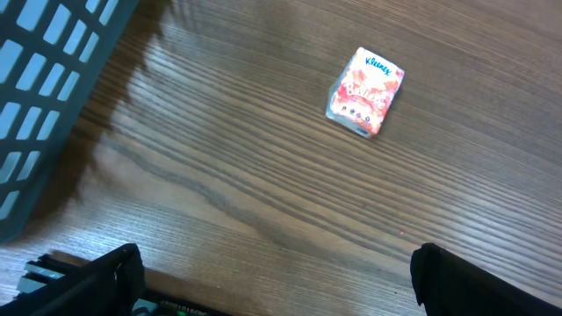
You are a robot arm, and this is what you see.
Placing a thin print of this photo face up on a lightbox and looking down, which side would the tissue pack appear on: left or right?
Answer:
right
Counting pixel columns from the left edge, does the tissue pack come after the middle column?
Answer:
yes
